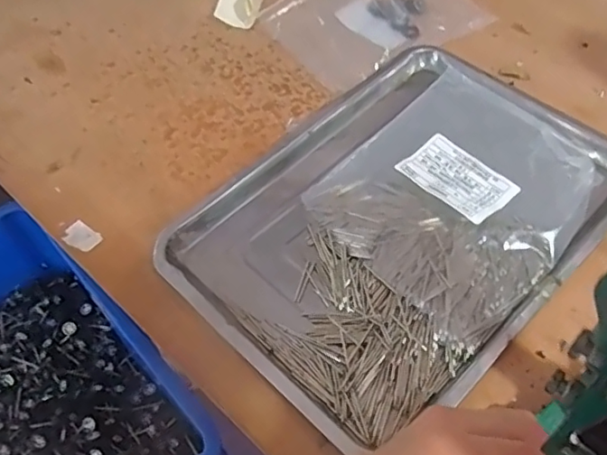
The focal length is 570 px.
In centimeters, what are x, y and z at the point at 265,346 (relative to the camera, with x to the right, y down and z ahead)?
(-3.0, 9.4, 45.3)

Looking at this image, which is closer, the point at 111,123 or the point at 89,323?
the point at 111,123

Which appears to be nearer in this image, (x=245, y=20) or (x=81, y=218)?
(x=81, y=218)

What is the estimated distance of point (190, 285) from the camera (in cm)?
48.8

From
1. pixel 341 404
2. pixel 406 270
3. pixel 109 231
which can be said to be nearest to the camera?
pixel 341 404

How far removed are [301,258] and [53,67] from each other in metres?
0.44

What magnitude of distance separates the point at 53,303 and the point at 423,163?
63.9cm

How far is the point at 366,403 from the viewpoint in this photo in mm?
412

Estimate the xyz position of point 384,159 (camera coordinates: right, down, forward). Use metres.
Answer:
(0.080, -0.067, 0.557)

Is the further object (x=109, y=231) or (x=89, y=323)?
(x=89, y=323)

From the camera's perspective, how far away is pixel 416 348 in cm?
43.2

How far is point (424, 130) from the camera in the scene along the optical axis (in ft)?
1.84

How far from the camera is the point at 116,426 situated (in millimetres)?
738

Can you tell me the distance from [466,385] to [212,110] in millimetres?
405

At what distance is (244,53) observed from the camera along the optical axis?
703 mm

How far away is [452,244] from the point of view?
485 millimetres

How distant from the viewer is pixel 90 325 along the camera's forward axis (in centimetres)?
84.7

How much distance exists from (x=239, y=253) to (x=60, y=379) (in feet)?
1.44

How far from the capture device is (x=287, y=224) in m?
0.53

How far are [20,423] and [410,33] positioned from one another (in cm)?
68.1

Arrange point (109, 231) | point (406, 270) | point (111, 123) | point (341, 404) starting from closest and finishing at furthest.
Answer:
point (341, 404) → point (406, 270) → point (109, 231) → point (111, 123)

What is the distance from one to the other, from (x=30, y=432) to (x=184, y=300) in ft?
1.24

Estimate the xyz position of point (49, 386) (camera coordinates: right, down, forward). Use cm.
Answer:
(-33.9, 21.4, 79.1)
